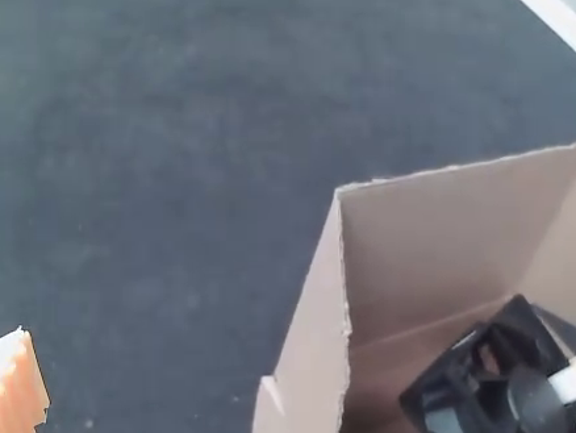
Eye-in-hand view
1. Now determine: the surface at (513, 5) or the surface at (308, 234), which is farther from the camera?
surface at (513, 5)
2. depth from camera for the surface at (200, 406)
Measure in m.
0.431
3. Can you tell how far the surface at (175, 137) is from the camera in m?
0.606
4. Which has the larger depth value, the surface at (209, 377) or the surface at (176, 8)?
surface at (176, 8)
